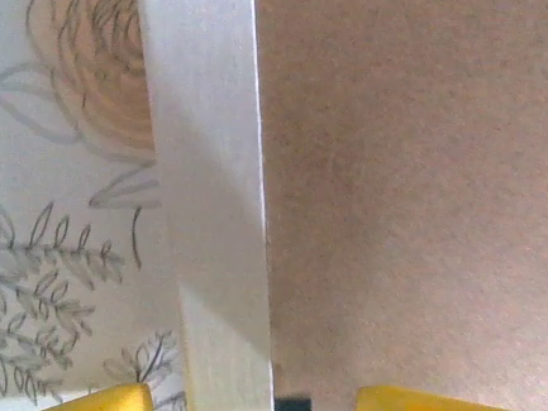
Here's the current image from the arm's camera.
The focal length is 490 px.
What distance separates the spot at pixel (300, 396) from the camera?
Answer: 0.107 metres.
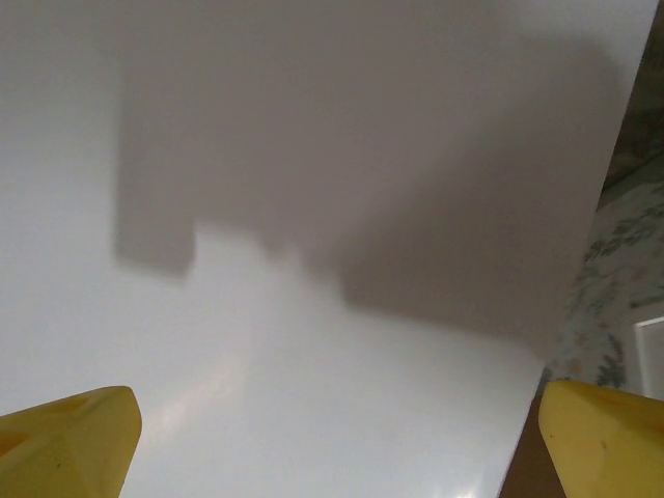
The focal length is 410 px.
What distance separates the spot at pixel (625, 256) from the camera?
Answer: 0.411 metres.
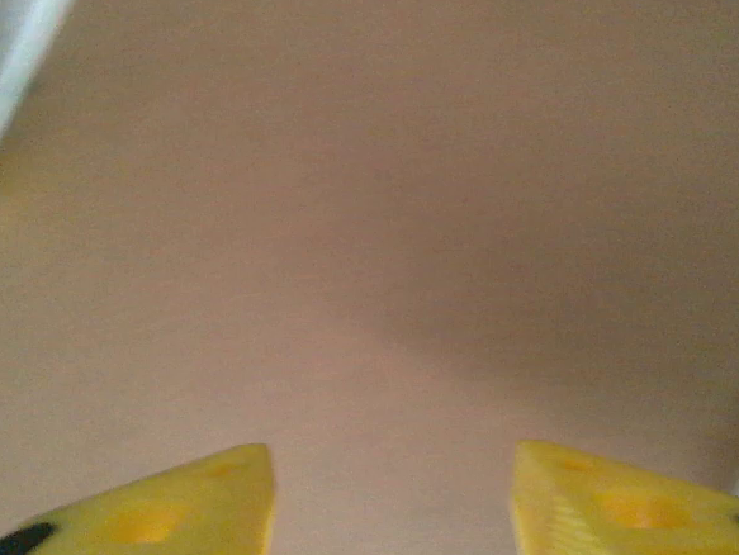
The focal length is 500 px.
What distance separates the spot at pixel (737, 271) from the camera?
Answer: 0.150 metres.
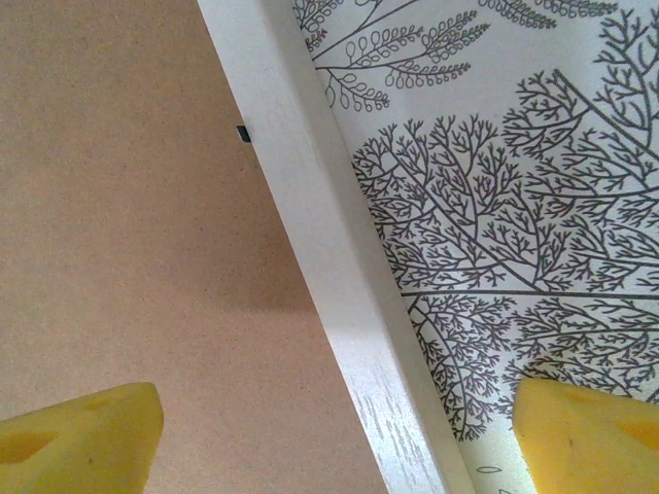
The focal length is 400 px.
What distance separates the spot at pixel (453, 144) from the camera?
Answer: 0.088 metres.
